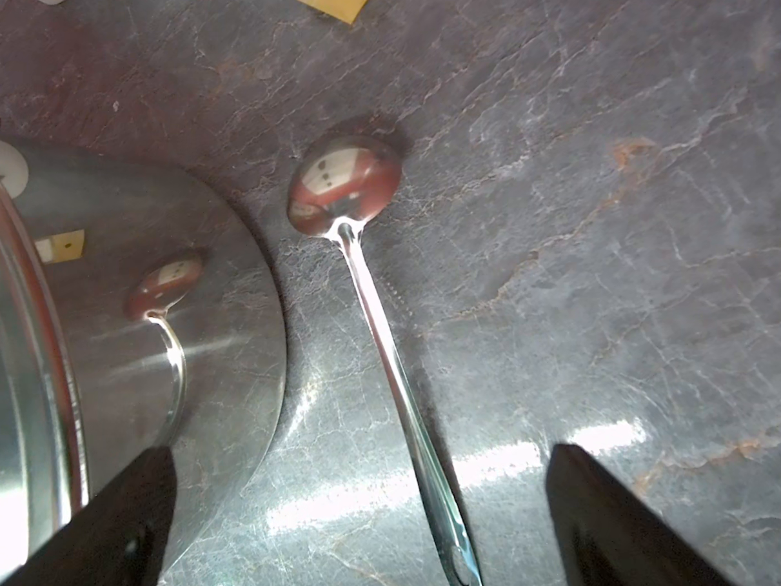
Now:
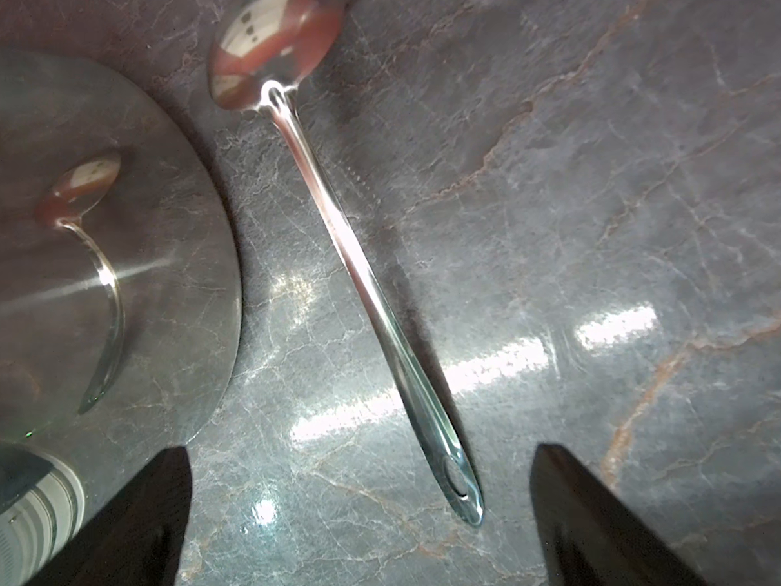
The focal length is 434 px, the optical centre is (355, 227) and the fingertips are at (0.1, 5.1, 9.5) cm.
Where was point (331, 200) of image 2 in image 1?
[383, 314]
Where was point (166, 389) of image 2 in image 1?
[206, 469]
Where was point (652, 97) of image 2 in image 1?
[629, 261]
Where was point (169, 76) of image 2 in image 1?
[247, 191]
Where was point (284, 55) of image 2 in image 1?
[352, 198]
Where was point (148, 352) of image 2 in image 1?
[194, 435]
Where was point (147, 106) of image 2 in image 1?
[224, 214]
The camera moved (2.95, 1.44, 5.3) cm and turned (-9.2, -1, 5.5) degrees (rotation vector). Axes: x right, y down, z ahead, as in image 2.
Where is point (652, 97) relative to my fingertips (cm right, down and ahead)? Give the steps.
Match in image 1: (629, 261)
Lens distortion: small, but non-square pixels can throw off triangulation
Depth ≈ 17.6 cm
Right of the camera ≈ 12.1 cm
Down from the camera ≈ -4.9 cm
Offset = (right, down, depth) − fingertips = (12.1, -4.9, 17.6) − (0.1, 5.1, 9.5) = (12.0, -10.0, 8.1) cm
If I closed now, would that point be between the fingertips? no
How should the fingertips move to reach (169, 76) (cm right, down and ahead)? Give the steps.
Match in image 1: (247, 191)
Lens distortion: small
Without the rotation = (247, 191) rotated by (9.2, 1, -5.5) degrees = (246, 130)
Disparity in x = 246 − 169 = 77 px
Pixels from centre = 246 − 355 = -109 px
Depth = (focal length × move right − pixels from centre × move ahead) ÷ disparity = (434 × 2.95 − (-109) × 5.3) ÷ 77 = (1280.3 − (-577.7)) ÷ 77 = 1858 ÷ 77 = 24.1 cm
Right of the camera ≈ -10.3 cm
Down from the camera ≈ -7.8 cm
Offset = (right, down, depth) − fingertips = (-10.3, -7.8, 24.1) − (0.1, 5.1, 9.5) = (-10.4, -12.9, 14.6) cm
If I closed now, would that point be between the fingertips? no
